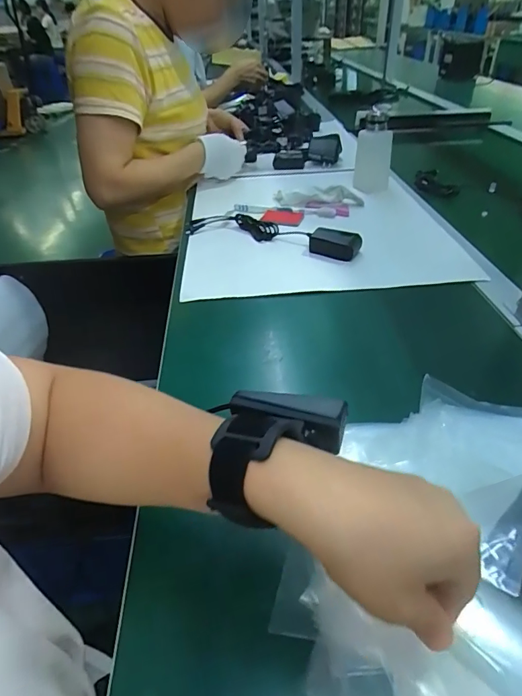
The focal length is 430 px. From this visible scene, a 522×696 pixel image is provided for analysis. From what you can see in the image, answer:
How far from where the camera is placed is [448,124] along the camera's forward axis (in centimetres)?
132.0

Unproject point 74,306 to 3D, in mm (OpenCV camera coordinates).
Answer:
(-388, -87, 903)

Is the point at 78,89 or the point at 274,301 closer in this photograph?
the point at 274,301

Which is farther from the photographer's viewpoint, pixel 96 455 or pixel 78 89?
pixel 78 89

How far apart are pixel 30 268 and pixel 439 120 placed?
3.966 feet

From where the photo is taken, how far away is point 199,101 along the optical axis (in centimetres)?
82.1

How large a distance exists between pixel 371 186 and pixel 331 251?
33.8 centimetres

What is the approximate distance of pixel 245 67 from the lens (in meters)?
1.437

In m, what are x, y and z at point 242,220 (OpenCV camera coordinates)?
(-0.031, -0.220, 0.751)

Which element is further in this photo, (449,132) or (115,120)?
(449,132)

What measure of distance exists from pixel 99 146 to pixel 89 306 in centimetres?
32.1

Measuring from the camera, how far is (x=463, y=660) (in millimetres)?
241

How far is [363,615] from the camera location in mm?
268

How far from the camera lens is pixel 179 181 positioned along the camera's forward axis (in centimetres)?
87.6

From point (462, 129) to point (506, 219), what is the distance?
66.6 centimetres

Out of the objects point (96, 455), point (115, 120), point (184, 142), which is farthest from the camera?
point (184, 142)

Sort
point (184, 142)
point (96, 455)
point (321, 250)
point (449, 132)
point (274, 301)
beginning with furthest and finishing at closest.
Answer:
1. point (449, 132)
2. point (184, 142)
3. point (321, 250)
4. point (274, 301)
5. point (96, 455)

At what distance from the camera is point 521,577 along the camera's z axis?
9.30 inches

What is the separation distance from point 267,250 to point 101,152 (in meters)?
0.324

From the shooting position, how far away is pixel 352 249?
626 millimetres

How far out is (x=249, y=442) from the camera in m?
0.216

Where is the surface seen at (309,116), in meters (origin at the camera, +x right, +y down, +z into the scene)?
(0.147, -0.702, 1.317)

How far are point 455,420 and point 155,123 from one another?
0.737 meters
